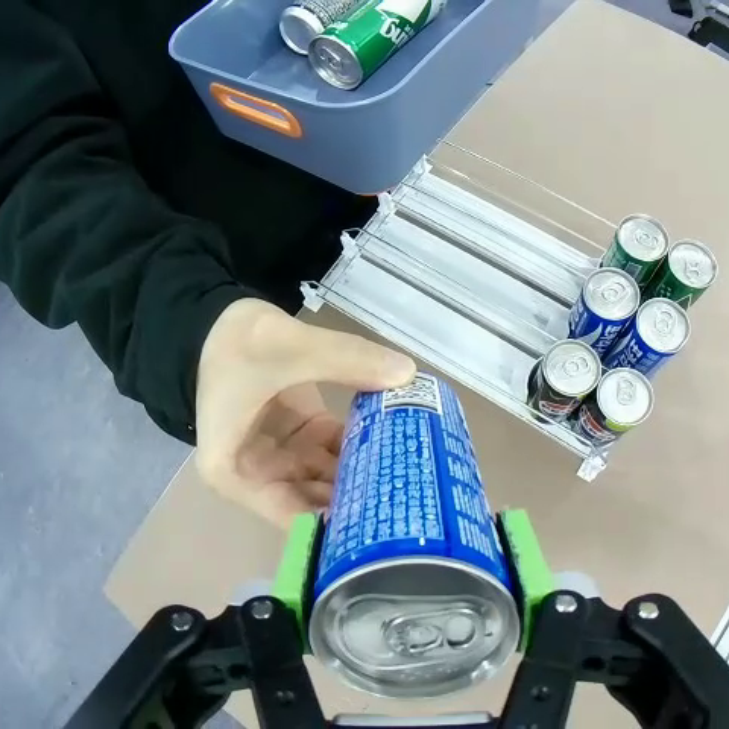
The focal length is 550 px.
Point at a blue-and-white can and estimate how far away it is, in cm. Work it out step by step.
Position in the image: (605, 307)
Opposite edges: (580, 294), (627, 323)
Span in the image = √((627 - 580)² + (323 - 294)²) = 55 px
Real span ≈ 4.9 cm
Distance = focal length · real span / span in the image = 550 · 4.9 / 55 = 49.0 cm
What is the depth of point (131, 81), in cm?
38.3
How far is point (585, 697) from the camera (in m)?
0.477
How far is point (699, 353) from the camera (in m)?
0.580
